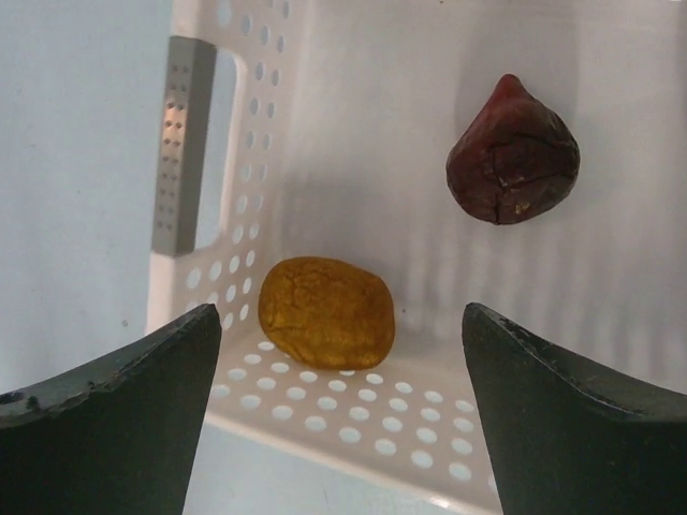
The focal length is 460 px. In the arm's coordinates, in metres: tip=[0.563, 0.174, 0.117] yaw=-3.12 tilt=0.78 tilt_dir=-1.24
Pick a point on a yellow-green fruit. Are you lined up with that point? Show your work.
Yellow-green fruit: at (326, 310)
Spot straight below the gripper: (393, 267)
Error right in the image ≈ -0.021 m
Error up in the image ≈ -0.013 m
Image right, in the arm's axes = (cos(yaw), sin(yaw)) = (cos(-3.12), sin(-3.12)) = (-1.000, -0.022)
Image up, in the arm's axes = (-sin(yaw), cos(yaw)) = (0.022, -1.000)
Move = error right · image right + error up · image up = -0.021 · (-1.000, -0.022) + (-0.013) · (0.022, -1.000) = (0.021, 0.013) m
Goal = tip + move = (0.563, 0.174) + (0.021, 0.013) = (0.584, 0.187) m
Distance to move = √(0.021² + 0.013²) = 0.025 m
Lined up (within 0.02 m)? 0.025 ≥ 0.02, so no
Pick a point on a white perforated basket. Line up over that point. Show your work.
White perforated basket: at (643, 276)
Spot straight below the gripper: (393, 267)
Error right in the image ≈ 0.114 m
Error up in the image ≈ 0.002 m
Image right, in the arm's axes = (cos(yaw), sin(yaw)) = (cos(-3.12), sin(-3.12)) = (-1.000, -0.022)
Image up, in the arm's axes = (-sin(yaw), cos(yaw)) = (0.022, -1.000)
Move = error right · image right + error up · image up = 0.114 · (-1.000, -0.022) + 0.002 · (0.022, -1.000) = (-0.114, -0.005) m
Goal = tip + move = (0.563, 0.174) + (-0.114, -0.005) = (0.449, 0.169) m
Distance to move = √((-0.114)² + (-0.005)²) = 0.114 m
Already lined up (within 0.02 m)? 0.114 ≥ 0.02, so no
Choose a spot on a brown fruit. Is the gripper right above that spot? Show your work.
Brown fruit: at (513, 156)
Spot straight below the gripper: (393, 267)
Error right in the image ≈ 0.053 m
Error up in the image ≈ 0.052 m
Image right, in the arm's axes = (cos(yaw), sin(yaw)) = (cos(-3.12), sin(-3.12)) = (-1.000, -0.022)
Image up, in the arm's axes = (-sin(yaw), cos(yaw)) = (0.022, -1.000)
Move = error right · image right + error up · image up = 0.053 · (-1.000, -0.022) + 0.052 · (0.022, -1.000) = (-0.052, -0.053) m
Goal = tip + move = (0.563, 0.174) + (-0.052, -0.053) = (0.511, 0.121) m
Distance to move = √((-0.052)² + (-0.053)²) = 0.074 m
Lined up (within 0.02 m)? 0.074 ≥ 0.02, so no
